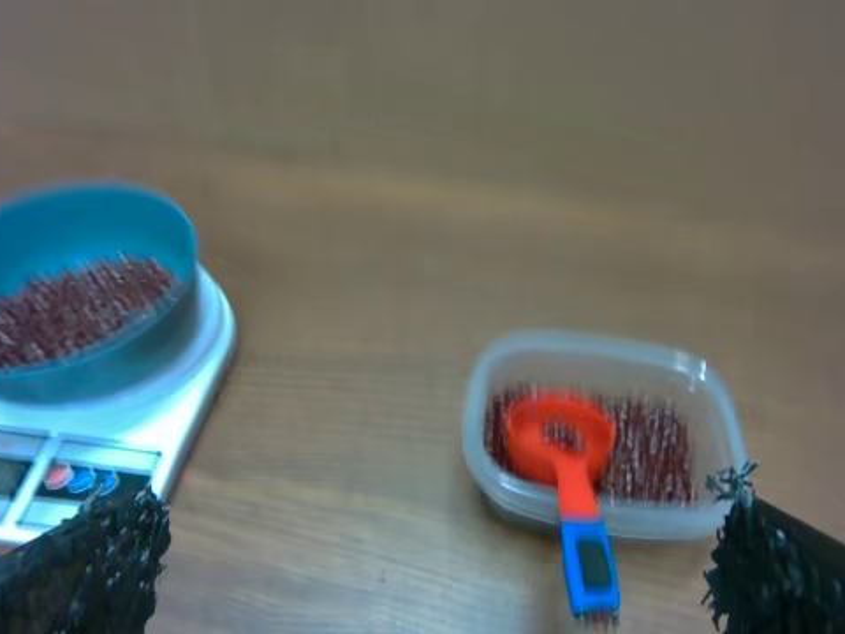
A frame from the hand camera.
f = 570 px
By how much should the gripper move forward to bring its tips level with the blue bowl located at (67, 226) in mm? Leave out the unit.
324
In order to align with the blue bowl located at (67, 226), should the arm translate left or right?
left
Left or right: where is the white scale located at (13, 460) relative to the jaws?
left
For this image, determine the depth of the white scale located at (13, 460). (in mm) Leave out the unit.
350
